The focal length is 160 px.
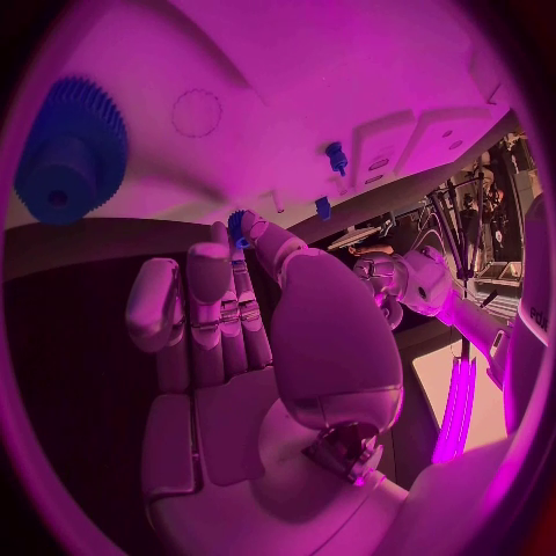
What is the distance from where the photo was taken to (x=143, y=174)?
6.2cm

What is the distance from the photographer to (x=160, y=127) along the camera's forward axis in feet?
0.151

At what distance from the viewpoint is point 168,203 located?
9.8cm

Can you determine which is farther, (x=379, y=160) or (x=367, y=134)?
(x=379, y=160)

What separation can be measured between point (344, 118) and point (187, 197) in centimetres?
12.0

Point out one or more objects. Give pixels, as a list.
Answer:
- blue gear [64,152]

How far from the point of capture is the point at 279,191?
5.96 inches

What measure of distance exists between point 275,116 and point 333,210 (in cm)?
24.2

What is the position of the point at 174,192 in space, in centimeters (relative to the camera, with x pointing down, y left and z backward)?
(-4.8, 7.0, -9.1)

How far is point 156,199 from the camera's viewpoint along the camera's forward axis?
0.285ft

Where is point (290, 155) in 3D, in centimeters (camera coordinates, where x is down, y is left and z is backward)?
(-7.3, -1.3, -10.2)

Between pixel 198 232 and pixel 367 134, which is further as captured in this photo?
pixel 198 232

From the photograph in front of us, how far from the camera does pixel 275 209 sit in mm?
191

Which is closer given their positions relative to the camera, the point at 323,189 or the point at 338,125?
the point at 338,125

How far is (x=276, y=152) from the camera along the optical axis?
0.309 ft

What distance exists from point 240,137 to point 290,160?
0.157 ft

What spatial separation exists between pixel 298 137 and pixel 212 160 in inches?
2.21

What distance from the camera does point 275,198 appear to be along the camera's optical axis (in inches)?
6.12
